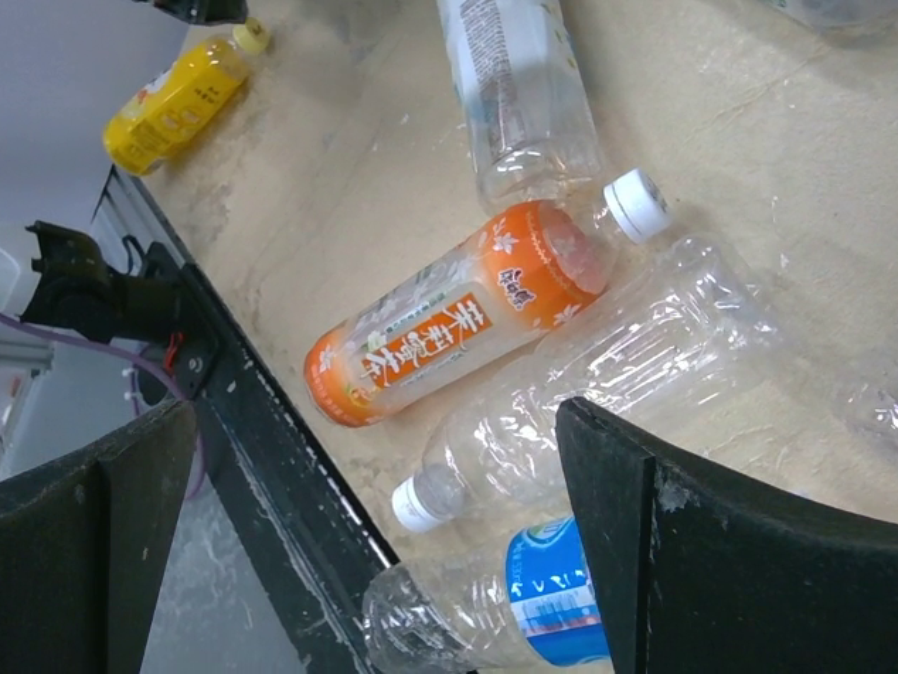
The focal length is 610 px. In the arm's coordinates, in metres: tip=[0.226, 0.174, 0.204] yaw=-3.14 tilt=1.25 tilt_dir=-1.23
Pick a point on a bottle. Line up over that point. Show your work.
Bottle: pixel (521, 276)
Where the gripper would land: (673, 436)
Offset right in the image ≈ -0.038 m
Offset up in the image ≈ 0.071 m
Image right, in the arm's axes = (cos(yaw), sin(yaw)) = (cos(-3.14), sin(-3.14)) = (-1.000, -0.002)
Image up, in the arm's axes = (-sin(yaw), cos(yaw)) = (0.002, -1.000)
Move = offset right * image right + offset up * image up = -0.038 * (-1.000, -0.002) + 0.071 * (0.002, -1.000) = (0.038, -0.071) m
Goal = tip + move = (0.226, 0.174) + (0.038, -0.071) = (0.264, 0.103) m
Distance to move = sqrt(0.038^2 + (-0.071)^2) = 0.081 m
Already lined up (within 0.02 m)? 0.081 >= 0.02, so no
